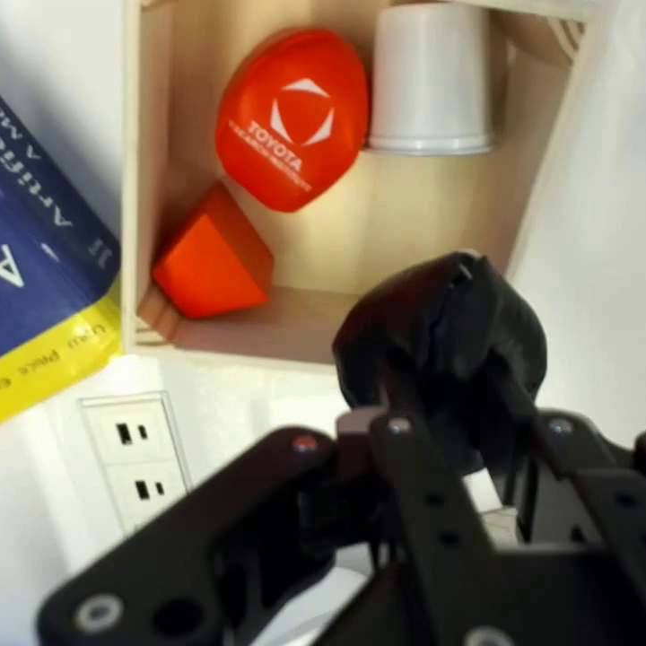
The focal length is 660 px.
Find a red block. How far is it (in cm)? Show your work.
Location: (215, 255)
Edge pixels: (183, 225), (243, 309)
Apparent size = √((243 - 183)² + (309 - 225)²) = 103 px
True size ≈ 3.7 cm
Distance = focal length × true size / apparent size = 660 × 3.7 / 103 = 23.7 cm
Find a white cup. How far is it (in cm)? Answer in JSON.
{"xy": [431, 76], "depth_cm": 21.1}
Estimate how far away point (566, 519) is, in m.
0.104
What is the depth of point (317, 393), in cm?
31.2
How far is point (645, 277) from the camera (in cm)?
29.4
